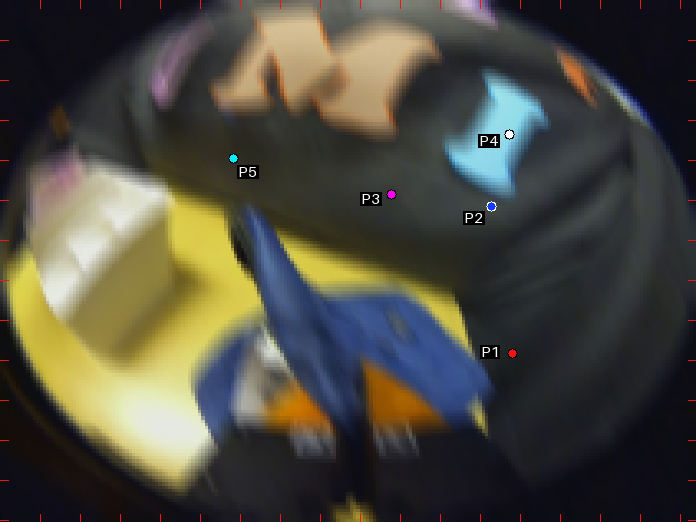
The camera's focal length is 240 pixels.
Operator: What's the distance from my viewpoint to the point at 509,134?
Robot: 33.2 centimeters
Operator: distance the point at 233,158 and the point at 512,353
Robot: 111.2 centimeters
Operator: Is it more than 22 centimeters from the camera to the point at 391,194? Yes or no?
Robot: yes
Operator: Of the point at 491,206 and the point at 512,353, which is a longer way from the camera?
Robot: the point at 512,353
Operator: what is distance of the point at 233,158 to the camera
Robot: 43.9 centimeters
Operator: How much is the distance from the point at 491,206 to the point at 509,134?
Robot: 19.9 centimeters
